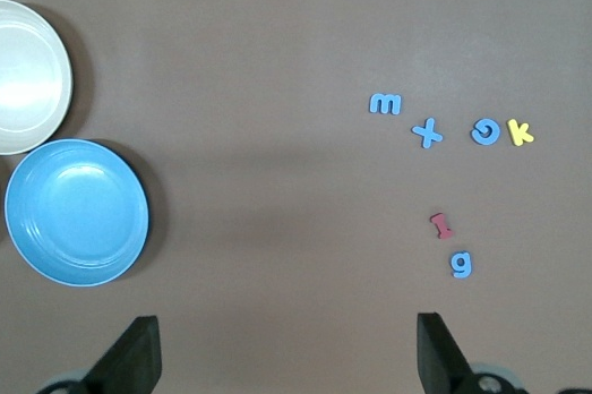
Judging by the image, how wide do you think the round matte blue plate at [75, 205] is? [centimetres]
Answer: 19.6
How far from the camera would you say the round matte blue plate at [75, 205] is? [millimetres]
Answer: 591
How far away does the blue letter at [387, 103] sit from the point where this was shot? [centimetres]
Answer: 54.4
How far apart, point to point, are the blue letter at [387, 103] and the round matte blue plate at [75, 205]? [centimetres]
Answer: 43.9
